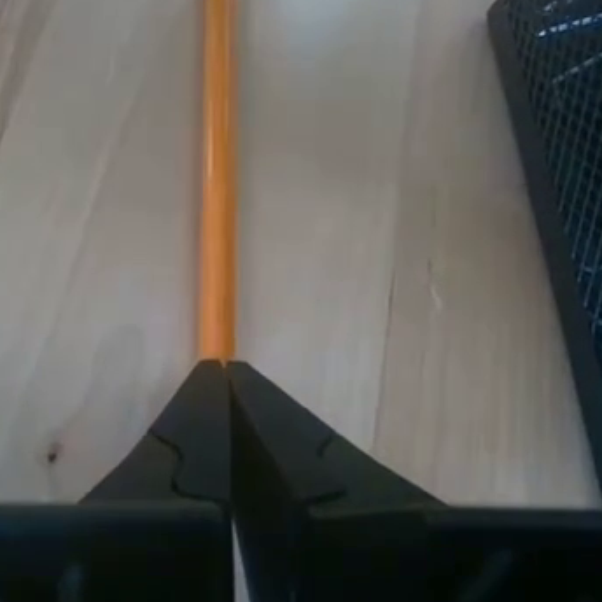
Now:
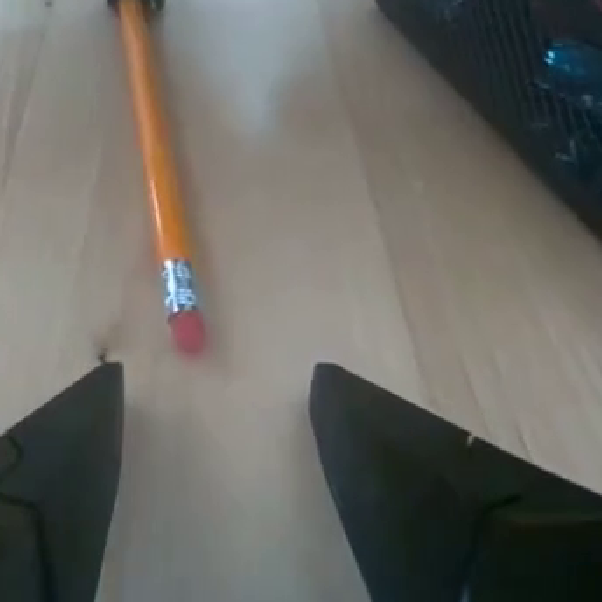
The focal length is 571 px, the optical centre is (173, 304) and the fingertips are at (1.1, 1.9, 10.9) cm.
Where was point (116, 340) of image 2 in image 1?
[69, 435]
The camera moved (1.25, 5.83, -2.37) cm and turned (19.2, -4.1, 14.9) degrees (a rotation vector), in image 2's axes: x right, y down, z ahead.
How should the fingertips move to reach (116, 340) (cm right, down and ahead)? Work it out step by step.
Match in image 1: (69, 435)
Lens distortion: small
Corrected for the turn = (69, 435) rotated by (-19.2, 4.1, -14.9) degrees = (168, 680)
Parallax in y = 680 - 340 = 340 px
Pixels from centre = 680 - 304 = 376 px
Depth = (focal length * move down - pixels from centre * move ahead) / parallax = (571 * 5.83 - 376 * (-2.37)) / 340 = (3328.93 - (-891.12)) / 340 = 4220.05 / 340 = 12.4 cm
Right of the camera = (x - centre x) * depth / focal length = (116 - 173) * 12.4 / 571 = -1.2 cm
Down from the camera = (y - centre y) * depth / focal length = (340 - 304) * 12.4 / 571 = 0.8 cm
From the fingertips = (right, down, depth) - fingertips = (-1.2, 0.8, 12.4) - (1.1, 1.9, 10.9) = (-2.3, -1.1, 1.5) cm
Between the fingers? no
